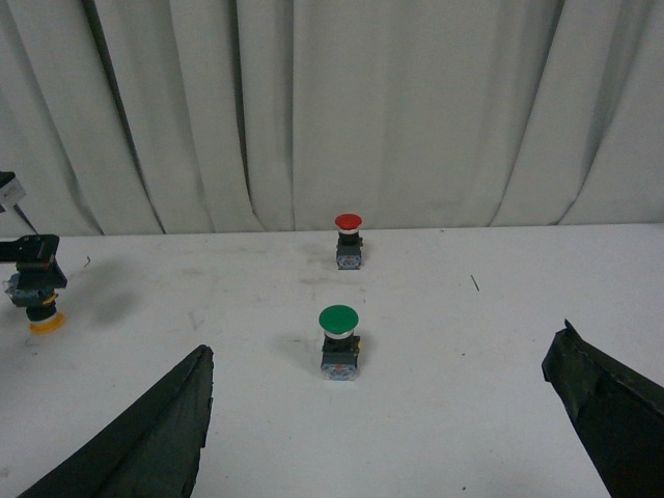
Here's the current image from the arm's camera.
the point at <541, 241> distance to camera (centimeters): 65.6
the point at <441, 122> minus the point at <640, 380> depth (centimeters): 50.7
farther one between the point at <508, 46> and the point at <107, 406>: point at <508, 46>
